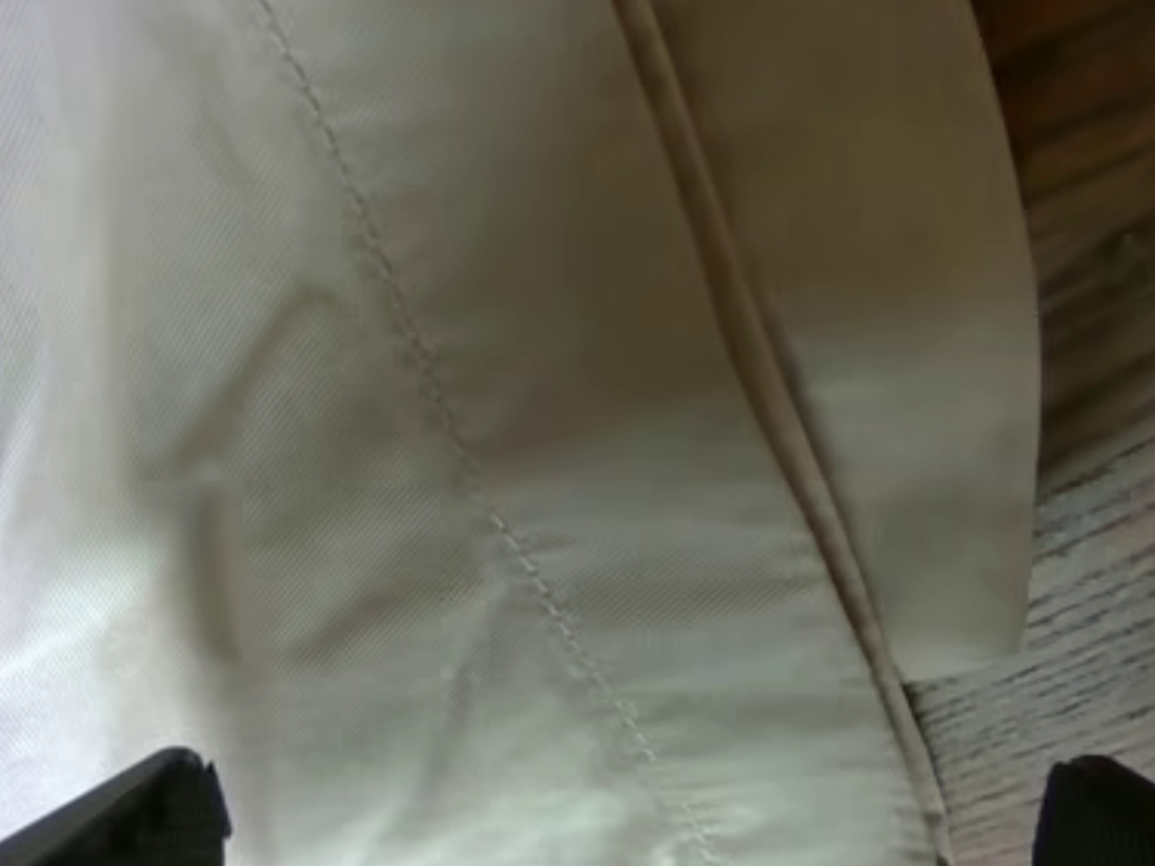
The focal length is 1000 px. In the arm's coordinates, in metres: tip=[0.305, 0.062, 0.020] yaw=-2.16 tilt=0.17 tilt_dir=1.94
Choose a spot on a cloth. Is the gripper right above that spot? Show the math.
Cloth: at (346, 306)
Going straight down, the gripper lands at: (650, 615)
Error right in the picture ~ -0.031 m
Error up in the picture ~ 0.038 m
Picture right, in the arm's axes = (cos(yaw), sin(yaw)) = (cos(-2.16), sin(-2.16)) = (-0.556, -0.831)
Picture up, in the arm's axes = (-sin(yaw), cos(yaw)) = (0.831, -0.556)
Move = error right * picture right + error up * picture up = -0.031 * (-0.556, -0.831) + 0.038 * (0.831, -0.556) = (0.049, 0.005) m
New position = tip + move = (0.305, 0.062) + (0.049, 0.005) = (0.354, 0.067) m
Distance to move = sqrt(0.049**2 + 0.005**2) = 0.049 m
Lined up (within 0.02 m)? 0.049 >= 0.02, so no
